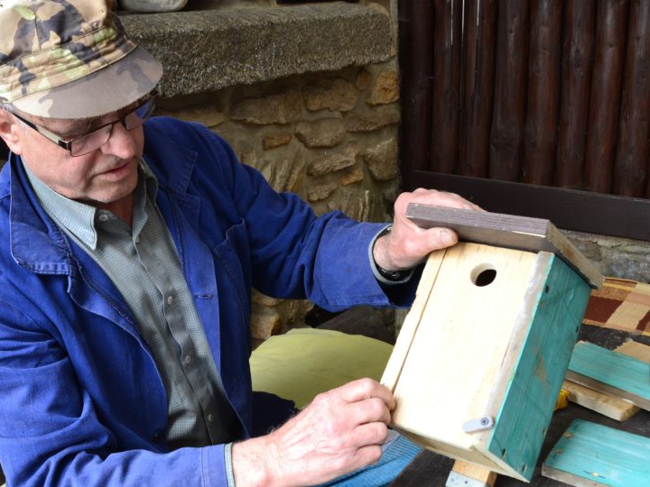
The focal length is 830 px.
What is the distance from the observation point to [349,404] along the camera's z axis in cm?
128

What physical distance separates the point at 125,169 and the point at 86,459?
538mm

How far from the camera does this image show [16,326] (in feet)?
4.74

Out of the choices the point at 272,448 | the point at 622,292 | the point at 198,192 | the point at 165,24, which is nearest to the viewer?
the point at 272,448

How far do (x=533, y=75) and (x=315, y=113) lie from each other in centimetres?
95

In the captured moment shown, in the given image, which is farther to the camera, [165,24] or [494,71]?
[494,71]

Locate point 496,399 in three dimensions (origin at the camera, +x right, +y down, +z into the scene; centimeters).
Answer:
(26, 23, 124)

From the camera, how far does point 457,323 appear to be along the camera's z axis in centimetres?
136

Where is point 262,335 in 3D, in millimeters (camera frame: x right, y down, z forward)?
(-243, 359, 3222)

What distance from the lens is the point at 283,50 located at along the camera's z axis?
2948 millimetres

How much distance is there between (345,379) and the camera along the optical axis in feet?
8.09

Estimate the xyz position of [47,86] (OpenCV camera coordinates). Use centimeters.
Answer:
(-49, -28, 145)

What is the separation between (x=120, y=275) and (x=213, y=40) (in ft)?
4.07

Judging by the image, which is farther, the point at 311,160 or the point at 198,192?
the point at 311,160

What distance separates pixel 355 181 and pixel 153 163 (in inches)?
75.5

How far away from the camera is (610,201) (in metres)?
3.46

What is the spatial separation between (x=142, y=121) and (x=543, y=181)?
243 centimetres

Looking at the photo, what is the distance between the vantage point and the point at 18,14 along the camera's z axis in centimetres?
144

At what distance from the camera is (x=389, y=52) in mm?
3613

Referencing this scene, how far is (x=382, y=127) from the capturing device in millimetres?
3794

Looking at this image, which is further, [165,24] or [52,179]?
[165,24]

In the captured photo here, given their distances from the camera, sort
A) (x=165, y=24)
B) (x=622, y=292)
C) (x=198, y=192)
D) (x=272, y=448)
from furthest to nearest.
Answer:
(x=622, y=292) > (x=165, y=24) > (x=198, y=192) > (x=272, y=448)

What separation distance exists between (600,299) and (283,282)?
1685mm
